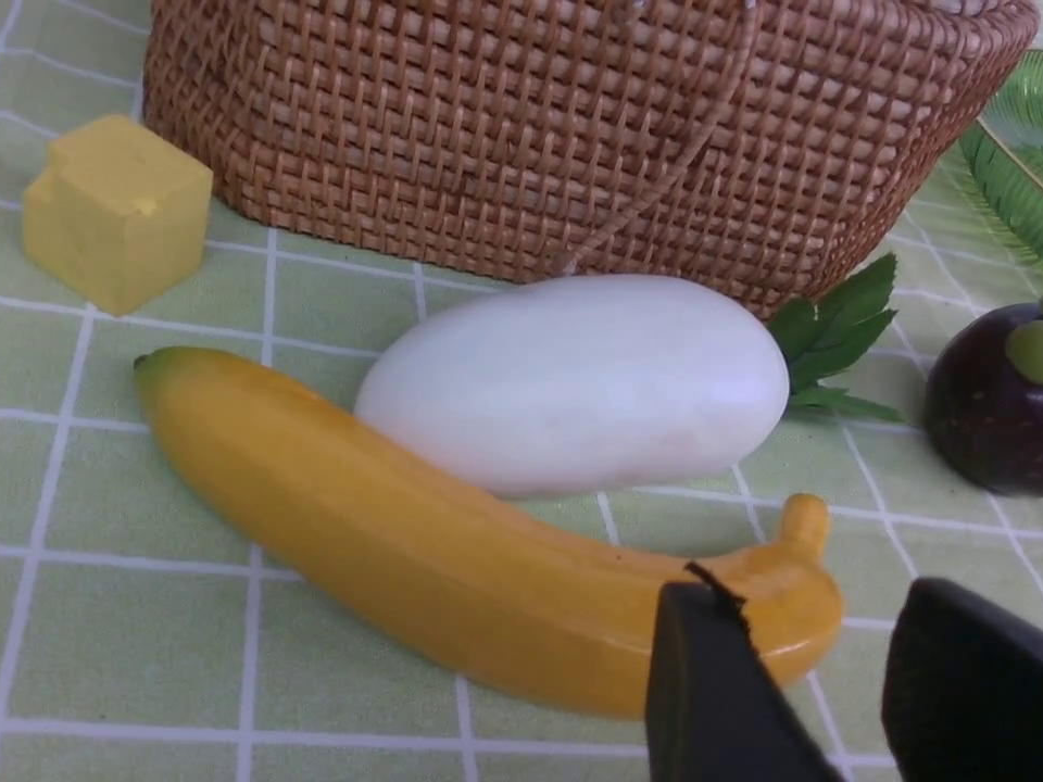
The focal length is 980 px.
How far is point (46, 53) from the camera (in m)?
0.359
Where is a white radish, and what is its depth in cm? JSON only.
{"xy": [576, 381], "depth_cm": 24.7}
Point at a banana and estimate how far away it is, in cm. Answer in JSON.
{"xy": [381, 533], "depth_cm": 21.6}
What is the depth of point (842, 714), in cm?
25.4
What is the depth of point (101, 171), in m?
0.265
